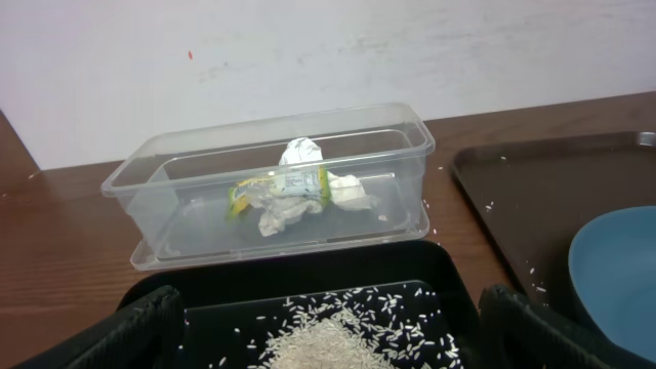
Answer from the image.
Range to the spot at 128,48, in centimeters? about 53.1 cm
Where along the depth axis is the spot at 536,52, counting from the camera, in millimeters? about 561 mm
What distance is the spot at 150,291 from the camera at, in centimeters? about 28.2 cm
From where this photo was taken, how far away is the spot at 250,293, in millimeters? about 299 mm
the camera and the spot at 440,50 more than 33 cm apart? yes
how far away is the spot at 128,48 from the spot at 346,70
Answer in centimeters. about 35.5 cm
